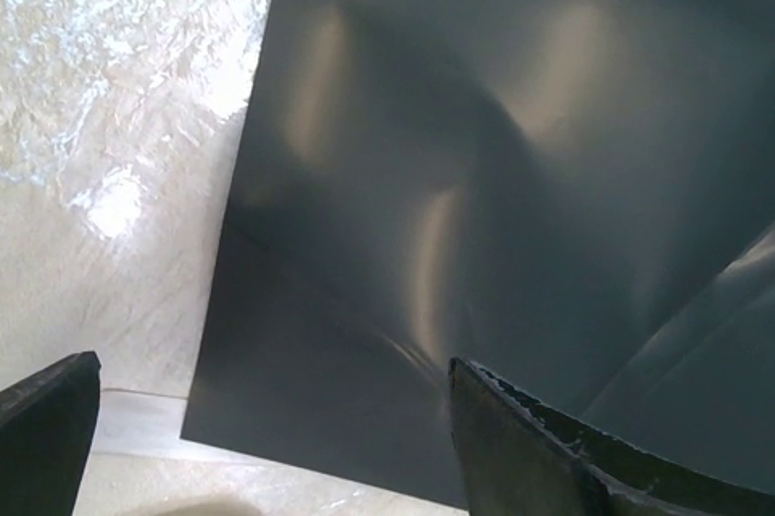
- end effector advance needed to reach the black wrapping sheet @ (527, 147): 12.5 cm
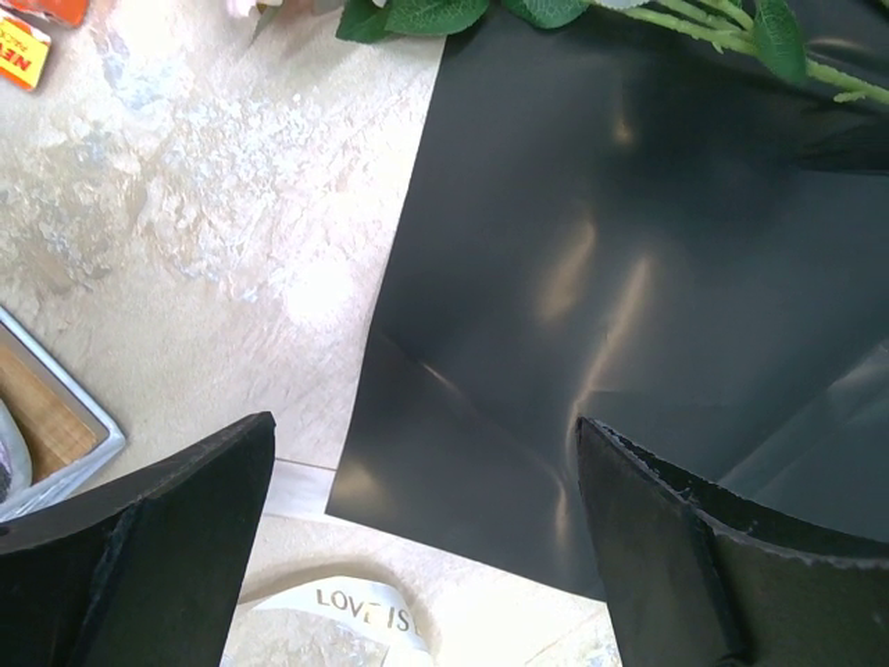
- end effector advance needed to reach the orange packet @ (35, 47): 14.7 cm
